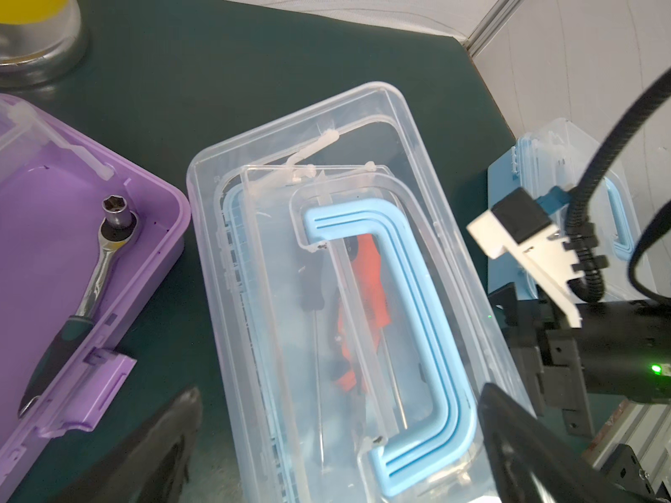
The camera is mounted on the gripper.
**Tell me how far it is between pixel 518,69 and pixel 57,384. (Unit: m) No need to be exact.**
They're about 0.80 metres apart.

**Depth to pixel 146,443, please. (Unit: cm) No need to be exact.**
About 7 centimetres.

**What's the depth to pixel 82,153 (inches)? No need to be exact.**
Approximately 8 inches.

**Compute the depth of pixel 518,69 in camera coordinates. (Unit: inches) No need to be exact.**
About 23 inches from the camera.

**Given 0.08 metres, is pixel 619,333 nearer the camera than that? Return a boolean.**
False

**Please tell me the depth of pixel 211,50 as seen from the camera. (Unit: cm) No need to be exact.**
Somewhere near 35 centimetres.

